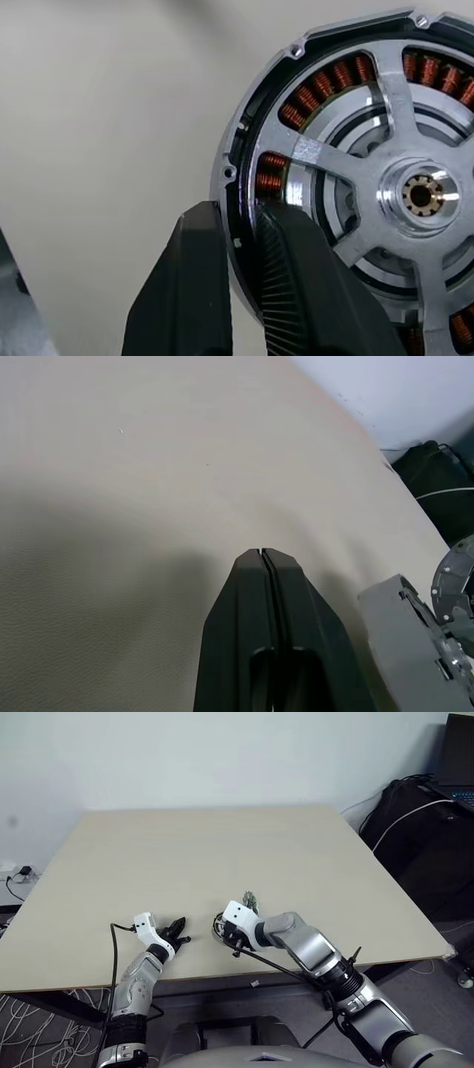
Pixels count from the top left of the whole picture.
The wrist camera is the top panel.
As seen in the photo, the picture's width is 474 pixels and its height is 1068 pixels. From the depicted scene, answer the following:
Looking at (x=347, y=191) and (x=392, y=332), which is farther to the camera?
(x=347, y=191)

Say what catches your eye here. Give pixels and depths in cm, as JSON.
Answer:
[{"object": "spoked rotor", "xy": [420, 195], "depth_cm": 9.3}, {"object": "motor housing", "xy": [321, 85], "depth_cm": 9.9}]

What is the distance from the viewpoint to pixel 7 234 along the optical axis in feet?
0.52

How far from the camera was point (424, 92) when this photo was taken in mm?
99

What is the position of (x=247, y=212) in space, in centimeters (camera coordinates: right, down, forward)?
(0.2, 0.7, 9.5)

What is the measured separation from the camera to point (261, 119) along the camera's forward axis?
97 millimetres

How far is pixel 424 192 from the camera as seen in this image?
93 millimetres

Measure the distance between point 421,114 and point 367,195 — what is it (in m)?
0.02

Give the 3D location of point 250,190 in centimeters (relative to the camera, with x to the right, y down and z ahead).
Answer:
(0.3, 0.3, 9.6)

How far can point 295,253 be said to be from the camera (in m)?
0.07

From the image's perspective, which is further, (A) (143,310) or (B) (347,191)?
(B) (347,191)

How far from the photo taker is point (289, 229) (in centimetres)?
7.7

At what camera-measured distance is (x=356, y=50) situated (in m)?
0.10

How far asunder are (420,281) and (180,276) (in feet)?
0.17

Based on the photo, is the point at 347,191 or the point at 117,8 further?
the point at 117,8

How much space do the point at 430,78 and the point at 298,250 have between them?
0.05 meters

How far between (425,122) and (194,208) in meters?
0.05

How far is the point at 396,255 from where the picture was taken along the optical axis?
9.1cm
